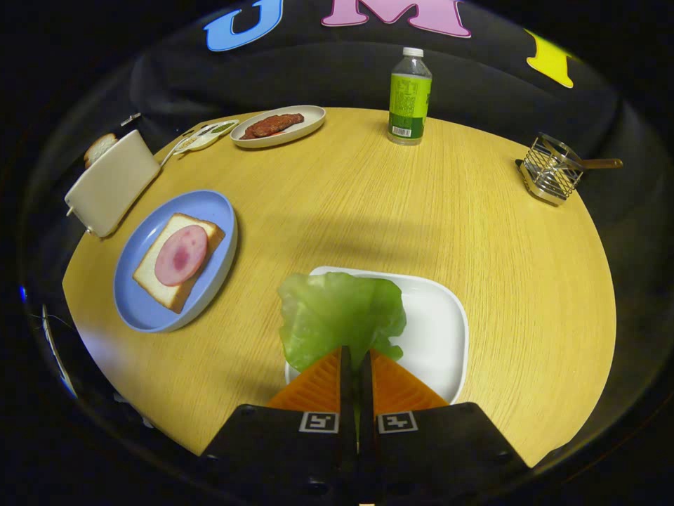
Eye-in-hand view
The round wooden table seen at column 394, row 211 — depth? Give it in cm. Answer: 25.9 cm.
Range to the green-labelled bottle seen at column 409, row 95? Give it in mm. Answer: Its depth is about 247 mm.
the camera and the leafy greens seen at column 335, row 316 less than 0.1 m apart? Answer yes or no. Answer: no
